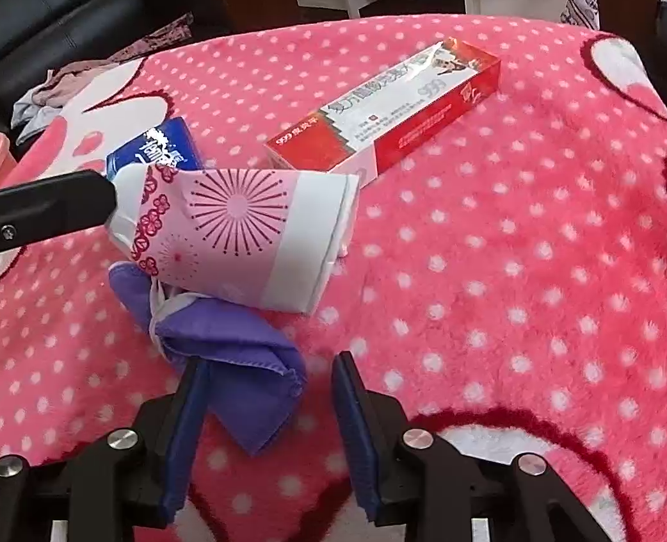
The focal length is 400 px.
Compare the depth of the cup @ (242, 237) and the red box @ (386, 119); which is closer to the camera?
The cup sits closer.
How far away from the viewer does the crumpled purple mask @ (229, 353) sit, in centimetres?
About 12.0 centimeters.
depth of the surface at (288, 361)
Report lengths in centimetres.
Approximately 12.0 centimeters.
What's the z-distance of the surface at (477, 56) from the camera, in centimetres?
Around 18.7 centimeters.
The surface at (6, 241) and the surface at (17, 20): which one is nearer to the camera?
It looks like the surface at (6, 241) is nearer.
